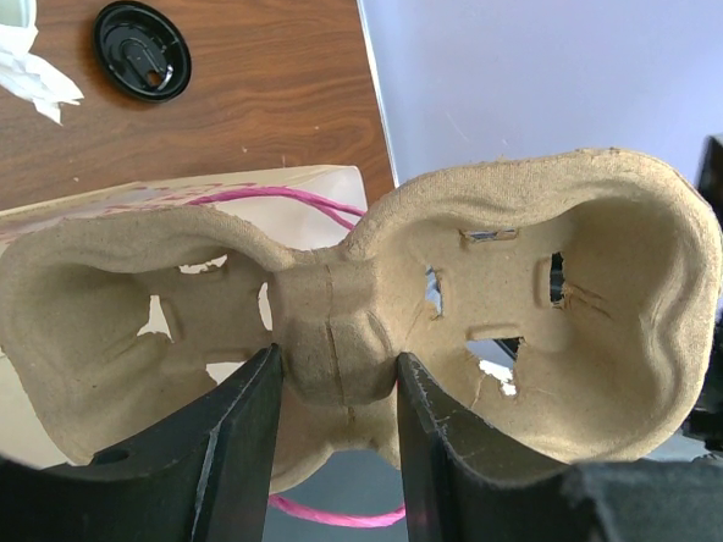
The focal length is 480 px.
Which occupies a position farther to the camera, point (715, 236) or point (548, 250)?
point (548, 250)

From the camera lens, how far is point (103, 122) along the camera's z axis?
43.5cm

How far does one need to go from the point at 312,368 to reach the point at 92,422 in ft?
0.250

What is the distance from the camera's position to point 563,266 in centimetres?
16.8

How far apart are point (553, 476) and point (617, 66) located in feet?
2.304

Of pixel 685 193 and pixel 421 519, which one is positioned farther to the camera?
pixel 685 193

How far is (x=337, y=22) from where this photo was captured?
67.3 cm

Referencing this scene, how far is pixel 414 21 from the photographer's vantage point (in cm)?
73.7

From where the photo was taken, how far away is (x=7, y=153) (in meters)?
0.380

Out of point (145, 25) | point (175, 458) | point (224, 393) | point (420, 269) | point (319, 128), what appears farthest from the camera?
point (319, 128)

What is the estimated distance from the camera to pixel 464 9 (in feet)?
2.251

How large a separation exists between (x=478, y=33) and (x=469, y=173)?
0.673 meters

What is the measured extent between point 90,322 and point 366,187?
1.981 feet

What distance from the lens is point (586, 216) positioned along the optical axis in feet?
0.486

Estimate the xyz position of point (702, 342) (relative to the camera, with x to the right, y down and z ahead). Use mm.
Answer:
(95, 20, 131)

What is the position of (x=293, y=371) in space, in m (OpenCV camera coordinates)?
(-0.020, 0.030, 0.144)

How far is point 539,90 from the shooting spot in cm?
66.7

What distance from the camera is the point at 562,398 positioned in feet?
0.529

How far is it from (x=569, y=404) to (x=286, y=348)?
97mm

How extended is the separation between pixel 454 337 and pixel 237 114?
18.17 inches

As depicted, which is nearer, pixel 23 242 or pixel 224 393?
pixel 224 393

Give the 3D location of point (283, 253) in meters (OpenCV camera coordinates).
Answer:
(-0.021, -0.005, 0.129)

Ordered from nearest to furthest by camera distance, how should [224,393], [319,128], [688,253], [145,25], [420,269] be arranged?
[224,393] → [688,253] → [420,269] → [145,25] → [319,128]
